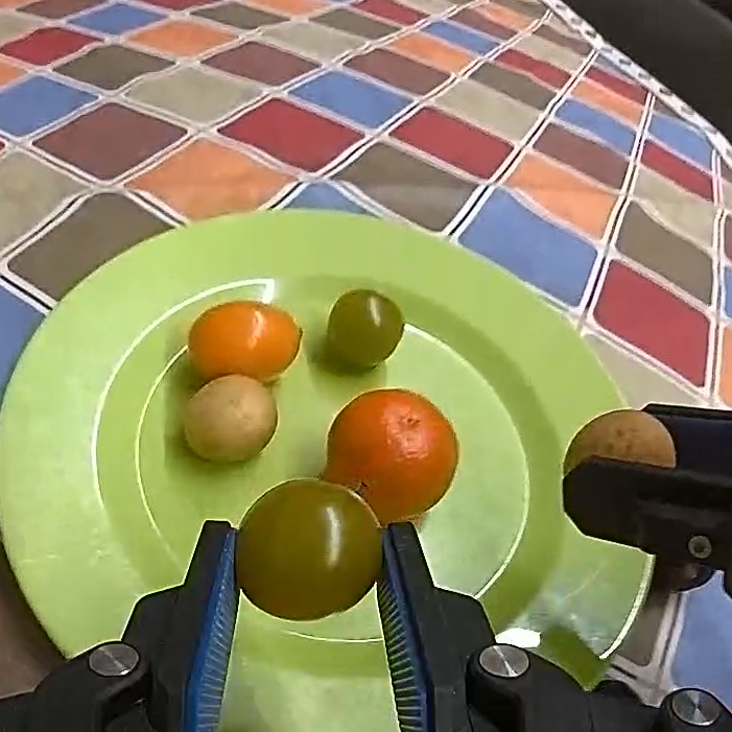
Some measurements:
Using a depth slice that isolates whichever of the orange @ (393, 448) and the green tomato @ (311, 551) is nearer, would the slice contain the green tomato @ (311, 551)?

yes

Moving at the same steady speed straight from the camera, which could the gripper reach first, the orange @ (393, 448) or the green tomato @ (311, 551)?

the green tomato

